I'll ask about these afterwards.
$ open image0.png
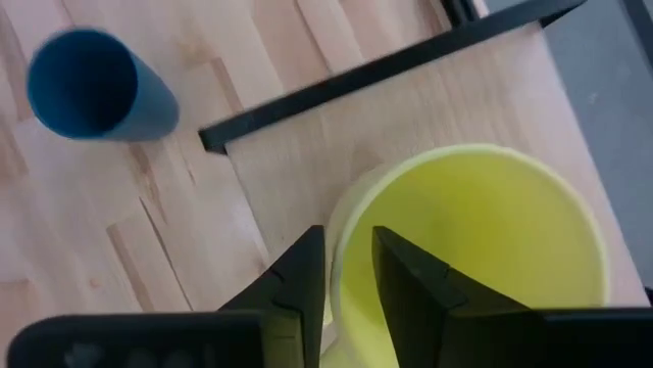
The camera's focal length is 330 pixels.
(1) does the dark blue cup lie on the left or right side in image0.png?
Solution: left
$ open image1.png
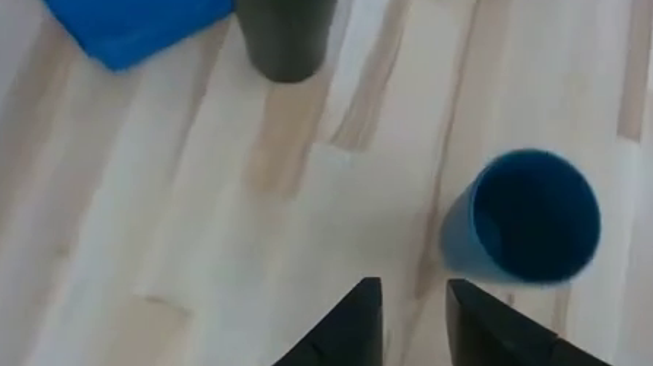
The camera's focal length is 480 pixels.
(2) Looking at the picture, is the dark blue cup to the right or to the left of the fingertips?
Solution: right
